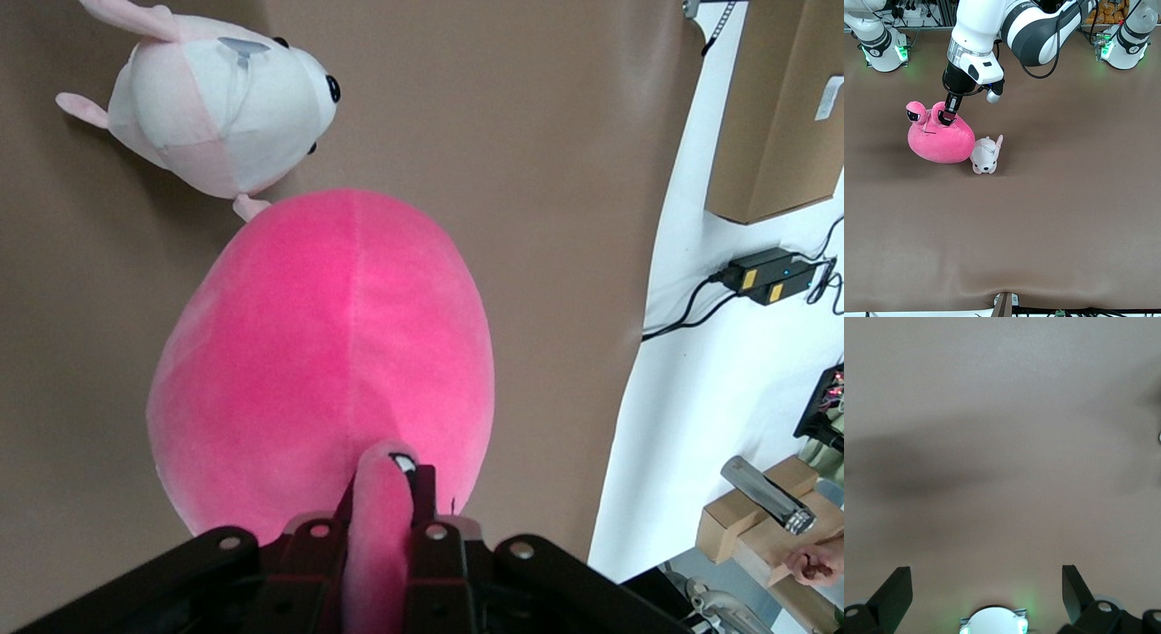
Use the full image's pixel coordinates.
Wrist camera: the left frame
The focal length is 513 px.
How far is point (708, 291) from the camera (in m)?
0.784
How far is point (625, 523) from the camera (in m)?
1.051
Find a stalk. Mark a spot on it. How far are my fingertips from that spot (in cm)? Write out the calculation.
Where the fingertips would meet: pixel (394, 516), depth ≈ 16.4 cm
Stalk: pixel (384, 502), depth ≈ 12.0 cm
Ahead = object depth - fingertip depth = 12.0 - 16.4 = -4.4 cm
Right of the fingertips ≈ 0.1 cm
Down from the fingertips ≈ -2.0 cm
Total distance = sqrt(ahead^2 + right^2 + down^2) = sqrt((-4.4)^2 + 0.1^2 + (-2.0)^2) = 4.8 cm
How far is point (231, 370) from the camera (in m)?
0.169
